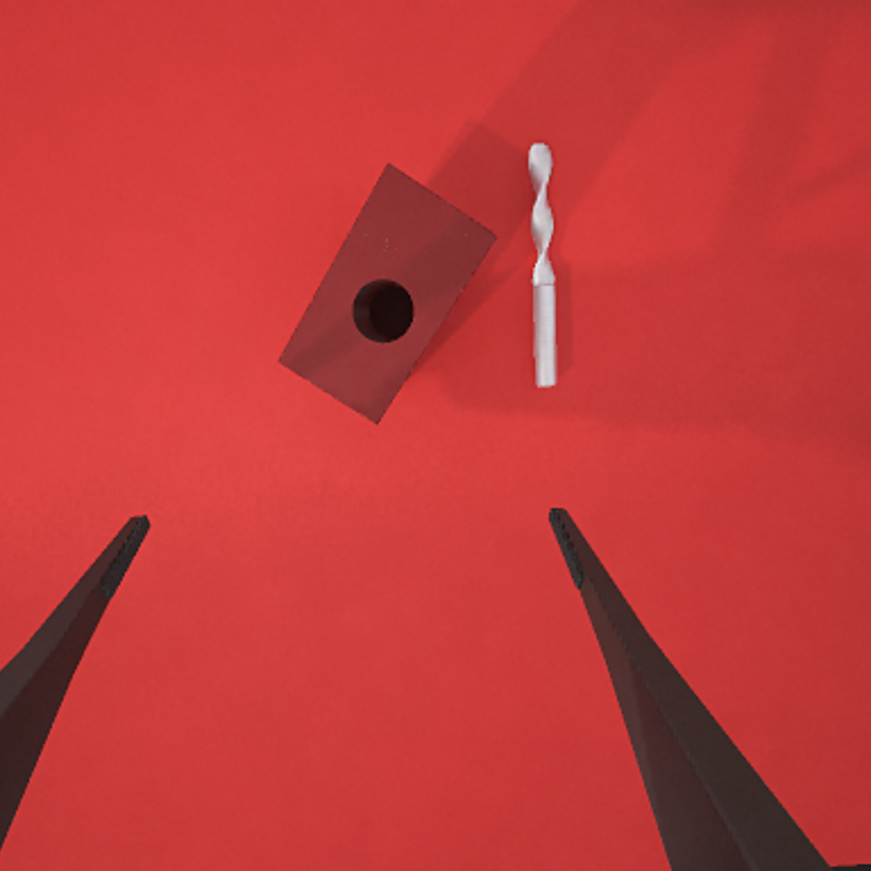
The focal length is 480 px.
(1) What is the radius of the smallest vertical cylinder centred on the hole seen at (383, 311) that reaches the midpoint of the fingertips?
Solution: 5 centimeters
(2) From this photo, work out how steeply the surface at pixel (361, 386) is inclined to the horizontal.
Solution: 0°
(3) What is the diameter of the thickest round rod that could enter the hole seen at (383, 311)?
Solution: 2 centimeters
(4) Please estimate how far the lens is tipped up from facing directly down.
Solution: 14°
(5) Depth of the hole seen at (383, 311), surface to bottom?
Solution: 4 centimeters
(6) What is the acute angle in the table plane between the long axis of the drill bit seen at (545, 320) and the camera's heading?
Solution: 6°
